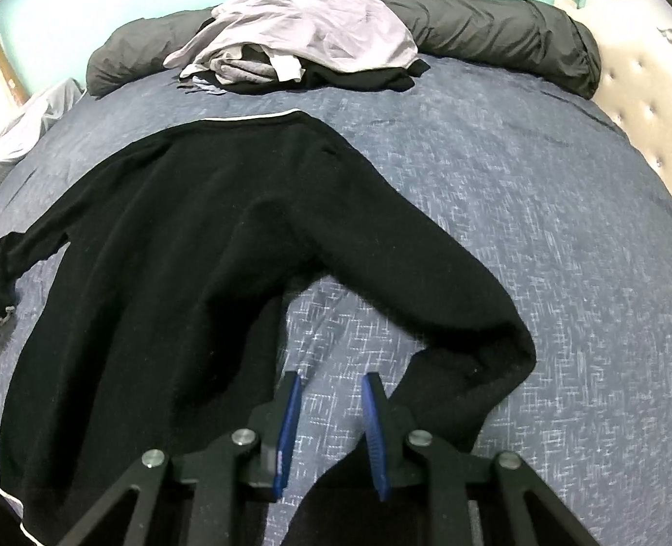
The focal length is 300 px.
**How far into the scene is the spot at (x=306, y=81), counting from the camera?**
52.3 centimetres

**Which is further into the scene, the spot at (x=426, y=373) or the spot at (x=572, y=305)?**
the spot at (x=572, y=305)

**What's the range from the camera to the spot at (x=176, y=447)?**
17.3 centimetres

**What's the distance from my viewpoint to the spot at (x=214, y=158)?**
36.3 centimetres

